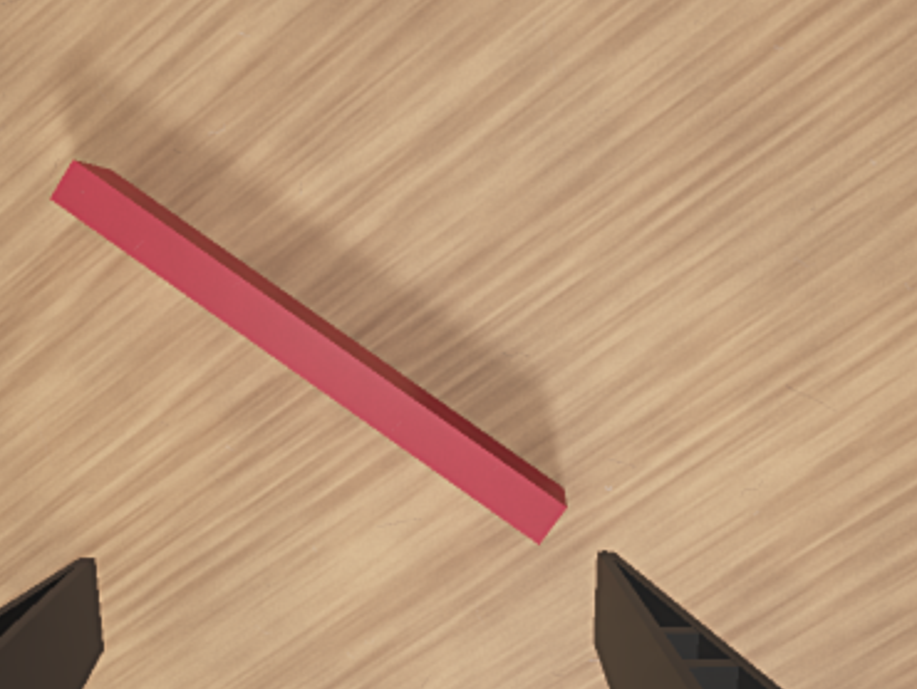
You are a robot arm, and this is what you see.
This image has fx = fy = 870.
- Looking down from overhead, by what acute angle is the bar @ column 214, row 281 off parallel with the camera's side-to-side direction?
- 35 degrees
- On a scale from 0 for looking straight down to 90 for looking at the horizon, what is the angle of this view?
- 6 degrees
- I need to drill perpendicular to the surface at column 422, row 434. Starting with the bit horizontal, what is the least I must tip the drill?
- 90 degrees
